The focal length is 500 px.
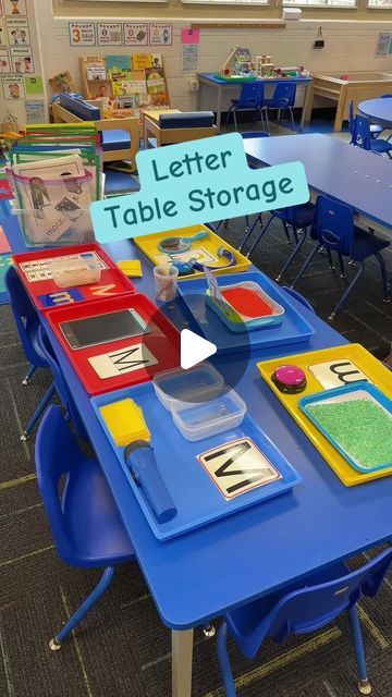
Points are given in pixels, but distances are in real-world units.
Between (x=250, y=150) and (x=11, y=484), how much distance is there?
2652mm

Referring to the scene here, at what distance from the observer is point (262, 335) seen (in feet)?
5.02

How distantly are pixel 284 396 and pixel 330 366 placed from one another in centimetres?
21

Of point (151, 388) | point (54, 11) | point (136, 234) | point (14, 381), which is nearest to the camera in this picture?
point (136, 234)

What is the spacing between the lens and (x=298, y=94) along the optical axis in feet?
23.6

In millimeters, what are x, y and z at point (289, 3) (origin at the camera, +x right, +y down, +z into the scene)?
(1217, -4504, 6582)

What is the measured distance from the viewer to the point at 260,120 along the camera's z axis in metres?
7.18

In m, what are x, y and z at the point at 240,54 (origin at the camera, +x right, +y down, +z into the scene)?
(0.56, -3.70, 6.34)

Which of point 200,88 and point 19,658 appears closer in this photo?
point 19,658

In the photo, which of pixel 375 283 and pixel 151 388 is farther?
pixel 375 283

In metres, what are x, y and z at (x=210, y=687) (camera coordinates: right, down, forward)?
(0.04, 0.93, 1.38)

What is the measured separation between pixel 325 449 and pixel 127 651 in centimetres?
86

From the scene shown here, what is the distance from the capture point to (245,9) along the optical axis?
250 inches

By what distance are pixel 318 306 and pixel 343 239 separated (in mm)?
473

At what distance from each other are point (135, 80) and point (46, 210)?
4.72 metres

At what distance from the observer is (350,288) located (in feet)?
9.64

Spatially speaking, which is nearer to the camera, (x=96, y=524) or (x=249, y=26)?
(x=96, y=524)

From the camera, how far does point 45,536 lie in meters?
1.76

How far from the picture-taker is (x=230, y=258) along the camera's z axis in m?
1.97

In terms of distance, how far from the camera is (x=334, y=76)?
23.5 ft

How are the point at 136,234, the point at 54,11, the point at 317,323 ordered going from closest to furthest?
the point at 136,234 < the point at 317,323 < the point at 54,11

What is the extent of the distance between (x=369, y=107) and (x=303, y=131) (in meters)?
2.29

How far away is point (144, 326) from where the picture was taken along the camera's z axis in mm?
1584
